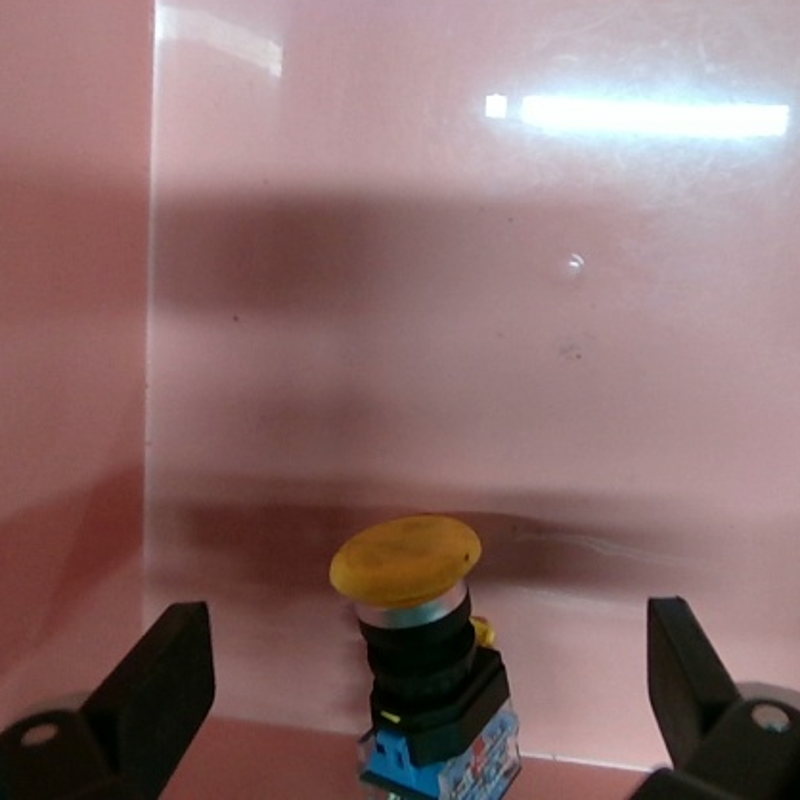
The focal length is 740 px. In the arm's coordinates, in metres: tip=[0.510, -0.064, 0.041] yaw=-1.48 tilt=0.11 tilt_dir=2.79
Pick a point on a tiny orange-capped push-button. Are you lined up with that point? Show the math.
Tiny orange-capped push-button: at (404, 561)
Where the gripper would land: (436, 578)
Gap right in the picture ~ -0.008 m
Gap up in the picture ~ 0.003 m
Picture right, in the arm's axes = (cos(yaw), sin(yaw)) = (cos(-1.48), sin(-1.48)) = (0.091, -0.996)
Picture up, in the arm's axes = (-sin(yaw), cos(yaw)) = (0.996, 0.091)
Move = gap right * picture right + gap up * picture up = -0.008 * (0.091, -0.996) + 0.003 * (0.996, 0.091) = (0.002, 0.008) m
New position = tip + move = (0.510, -0.064) + (0.002, 0.008) = (0.512, -0.056) m
Distance to move = sqrt(0.002**2 + 0.008**2) = 0.008 m
Lined up (within 0.02 m)? 0.008 < 0.02, so yes
